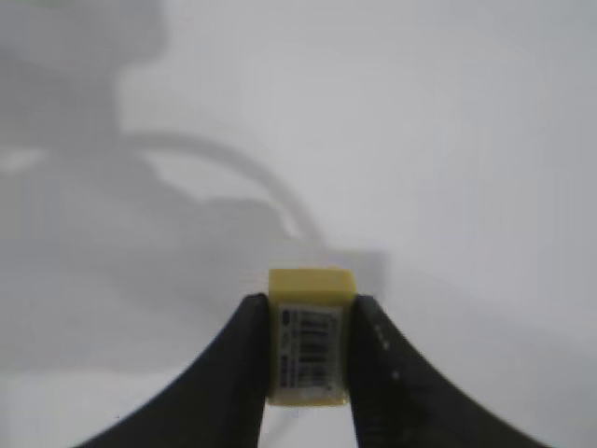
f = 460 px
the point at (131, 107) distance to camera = 12.7 cm.
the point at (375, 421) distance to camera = 8.6 cm.
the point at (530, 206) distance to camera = 14.6 cm.
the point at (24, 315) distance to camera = 14.5 cm.
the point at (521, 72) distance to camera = 13.2 cm.
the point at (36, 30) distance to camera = 11.9 cm.
